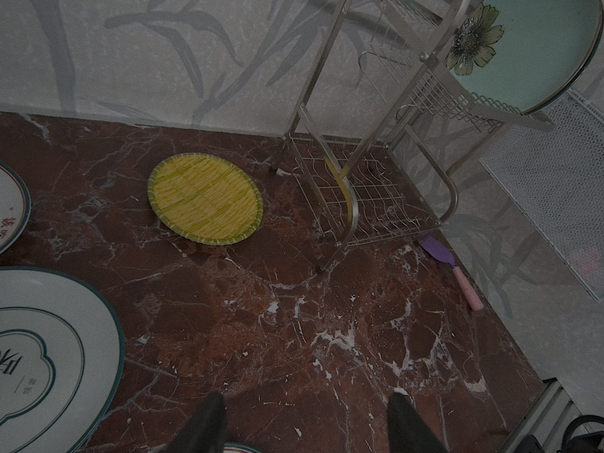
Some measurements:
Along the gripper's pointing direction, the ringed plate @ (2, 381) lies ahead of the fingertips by 129mm.
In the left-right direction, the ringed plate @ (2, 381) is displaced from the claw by 285mm left.
